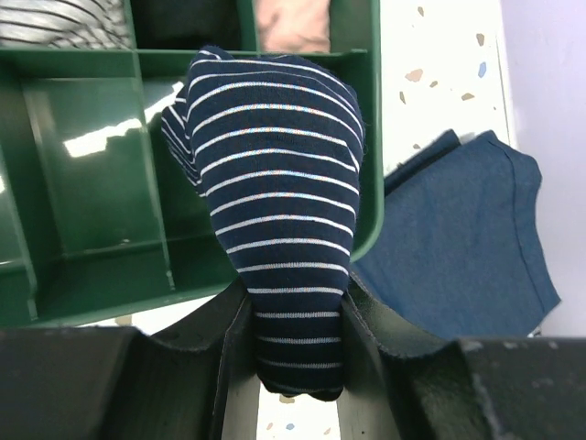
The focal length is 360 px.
In camera coordinates, the spot at pixel 416,106 has a depth of 12.3 inches.
Comparing how far the spot at pixel 543,36 and the spot at pixel 367,170 are from the camera, the nearer is the spot at pixel 367,170.
The spot at pixel 0,150 sits 5.9 inches from the camera.
Between the spot at pixel 322,213 and the spot at pixel 161,197, the more distant from the lens is the spot at pixel 161,197.
The spot at pixel 367,170 and the spot at pixel 416,106 are 5.4 inches apart.
From where the picture was taken, the spot at pixel 318,250 is about 3.9 inches away.
